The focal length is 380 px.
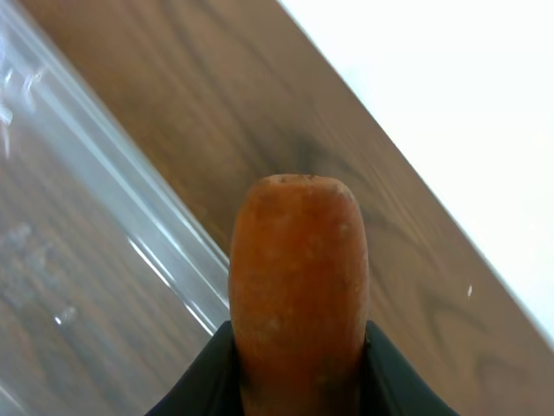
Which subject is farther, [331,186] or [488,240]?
[488,240]

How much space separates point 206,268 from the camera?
275 mm

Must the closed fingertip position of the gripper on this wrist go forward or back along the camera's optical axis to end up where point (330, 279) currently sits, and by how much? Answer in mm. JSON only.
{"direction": "back", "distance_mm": 18}

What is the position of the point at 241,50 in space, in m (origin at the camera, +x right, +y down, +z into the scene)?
(-0.031, -0.142, 0.341)

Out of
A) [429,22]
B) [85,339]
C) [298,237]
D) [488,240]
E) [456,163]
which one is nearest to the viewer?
[298,237]

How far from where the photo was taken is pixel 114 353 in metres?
0.238

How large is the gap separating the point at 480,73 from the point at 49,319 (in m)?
0.355

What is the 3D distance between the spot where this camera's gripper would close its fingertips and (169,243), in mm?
191

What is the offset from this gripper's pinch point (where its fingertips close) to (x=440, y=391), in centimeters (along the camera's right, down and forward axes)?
(15.0, 14.0, 24.9)

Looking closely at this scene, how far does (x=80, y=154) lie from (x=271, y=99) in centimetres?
16.4

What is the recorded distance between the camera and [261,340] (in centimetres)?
7.9

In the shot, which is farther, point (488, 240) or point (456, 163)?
point (488, 240)

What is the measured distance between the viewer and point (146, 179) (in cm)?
27.3

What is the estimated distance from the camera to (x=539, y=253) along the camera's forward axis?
1.187 ft

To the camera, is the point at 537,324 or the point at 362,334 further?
the point at 537,324

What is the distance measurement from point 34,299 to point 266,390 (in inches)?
8.01

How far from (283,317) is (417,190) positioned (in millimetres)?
355

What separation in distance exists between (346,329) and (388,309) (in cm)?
28.4

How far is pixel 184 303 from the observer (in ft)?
0.859

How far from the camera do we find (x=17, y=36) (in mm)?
260

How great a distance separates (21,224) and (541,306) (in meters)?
0.494

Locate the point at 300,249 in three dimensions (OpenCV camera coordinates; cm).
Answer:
(0.5, 0.8, 7.7)

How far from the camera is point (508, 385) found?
384mm

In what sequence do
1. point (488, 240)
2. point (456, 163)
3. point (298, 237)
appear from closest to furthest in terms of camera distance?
point (298, 237)
point (456, 163)
point (488, 240)

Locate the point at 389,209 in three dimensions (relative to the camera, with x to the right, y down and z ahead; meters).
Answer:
(0.114, 0.002, 0.371)

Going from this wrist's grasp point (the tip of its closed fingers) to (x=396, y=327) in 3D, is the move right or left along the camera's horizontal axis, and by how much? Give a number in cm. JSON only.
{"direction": "right", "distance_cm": 10.5}

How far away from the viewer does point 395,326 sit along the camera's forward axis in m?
0.339
